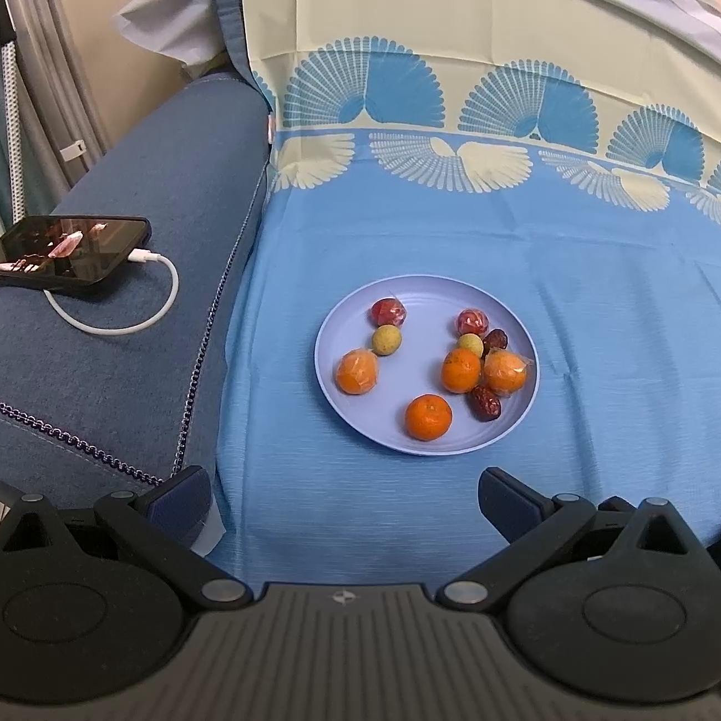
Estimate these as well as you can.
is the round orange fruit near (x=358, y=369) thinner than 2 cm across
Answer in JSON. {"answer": false}
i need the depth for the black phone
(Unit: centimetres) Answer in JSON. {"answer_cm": 24.3}
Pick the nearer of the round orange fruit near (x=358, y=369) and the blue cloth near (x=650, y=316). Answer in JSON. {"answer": "round orange fruit"}
